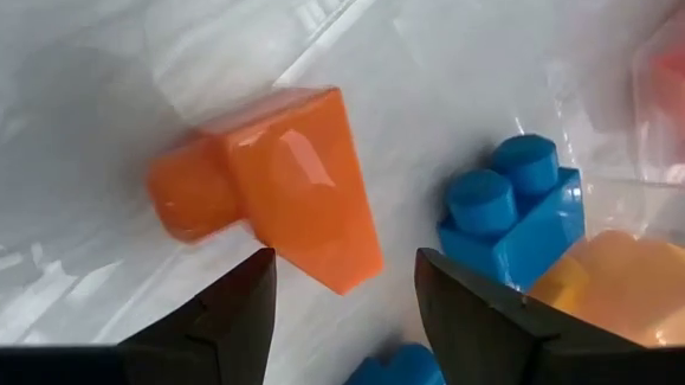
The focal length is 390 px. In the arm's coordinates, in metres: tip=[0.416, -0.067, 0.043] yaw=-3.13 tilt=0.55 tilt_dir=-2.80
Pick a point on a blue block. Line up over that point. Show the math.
Blue block: at (514, 223)
Spot straight below the gripper: (326, 261)
Error right in the image ≈ 0.098 m
Error up in the image ≈ -0.001 m
Image right, in the arm's axes = (cos(yaw), sin(yaw)) = (cos(-3.13), sin(-3.13)) = (-1.000, -0.012)
Image up, in the arm's axes = (-sin(yaw), cos(yaw)) = (0.012, -1.000)
Move = error right × image right + error up × image up = 0.098 × (-1.000, -0.012) + (-0.001) × (0.012, -1.000) = (-0.098, 0.000) m
New position = tip + move = (0.416, -0.067) + (-0.098, 0.000) = (0.318, -0.067) m
Distance to move = √((-0.098)² + 0.000²) = 0.098 m
Lined up to begin with (within 0.02 m)? 0.098 ≥ 0.02, so no
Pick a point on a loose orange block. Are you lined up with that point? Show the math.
Loose orange block: at (283, 187)
Spot straight below the gripper: (326, 261)
Error right in the image ≈ -0.015 m
Error up in the image ≈ 0.023 m
Image right, in the arm's axes = (cos(yaw), sin(yaw)) = (cos(-3.13), sin(-3.13)) = (-1.000, -0.012)
Image up, in the arm's axes = (-sin(yaw), cos(yaw)) = (0.012, -1.000)
Move = error right × image right + error up × image up = -0.015 × (-1.000, -0.012) + 0.023 × (0.012, -1.000) = (0.015, -0.023) m
New position = tip + move = (0.416, -0.067) + (0.015, -0.023) = (0.431, -0.090) m
Distance to move = √(0.015² + (-0.023)²) = 0.027 m
Lined up (within 0.02 m)? 0.027 ≥ 0.02, so no
